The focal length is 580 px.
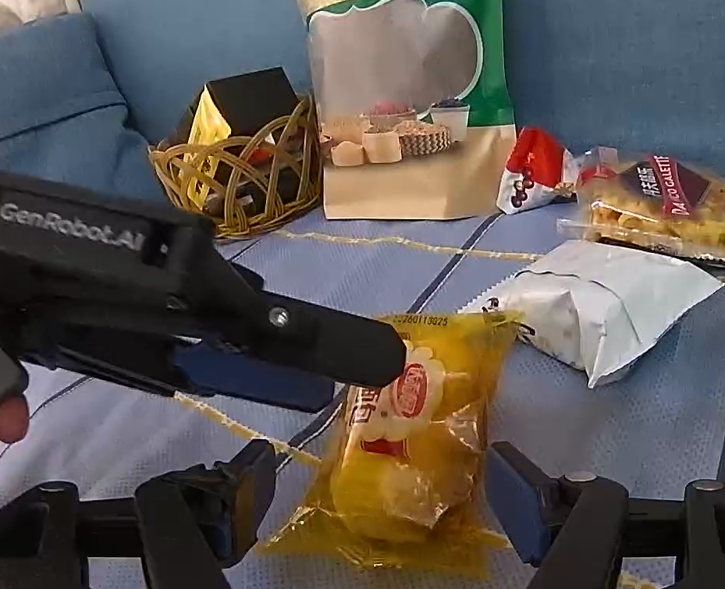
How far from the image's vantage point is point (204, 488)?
0.091 metres

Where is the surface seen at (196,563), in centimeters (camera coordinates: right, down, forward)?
(-2.2, 3.4, 6.7)

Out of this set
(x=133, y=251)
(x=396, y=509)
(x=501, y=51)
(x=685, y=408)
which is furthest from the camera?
(x=501, y=51)

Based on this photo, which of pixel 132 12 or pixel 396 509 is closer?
pixel 396 509

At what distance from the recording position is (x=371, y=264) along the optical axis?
33.8cm

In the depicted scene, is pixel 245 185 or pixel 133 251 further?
pixel 245 185

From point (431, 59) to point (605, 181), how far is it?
0.137 meters

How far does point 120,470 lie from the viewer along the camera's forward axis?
0.767 feet

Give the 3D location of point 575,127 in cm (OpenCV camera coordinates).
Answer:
(13.5, -10.8, 34.4)

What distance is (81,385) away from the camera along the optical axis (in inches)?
12.18

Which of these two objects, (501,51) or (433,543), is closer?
(433,543)

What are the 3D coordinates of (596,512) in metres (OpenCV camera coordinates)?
(0.036, 0.033, 0.079)

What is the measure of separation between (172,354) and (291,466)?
62 millimetres

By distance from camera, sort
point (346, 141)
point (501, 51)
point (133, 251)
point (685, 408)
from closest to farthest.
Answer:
1. point (133, 251)
2. point (685, 408)
3. point (501, 51)
4. point (346, 141)

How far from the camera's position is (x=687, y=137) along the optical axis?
29.9cm

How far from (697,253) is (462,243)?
5.40 inches

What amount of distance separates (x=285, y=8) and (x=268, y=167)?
15.9 cm

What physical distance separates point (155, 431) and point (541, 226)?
231 mm

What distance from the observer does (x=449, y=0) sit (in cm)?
31.4

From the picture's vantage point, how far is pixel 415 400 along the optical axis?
0.551ft

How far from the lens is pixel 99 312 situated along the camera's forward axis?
4.88 inches

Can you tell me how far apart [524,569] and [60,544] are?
0.423 feet

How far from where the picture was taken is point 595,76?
0.322m
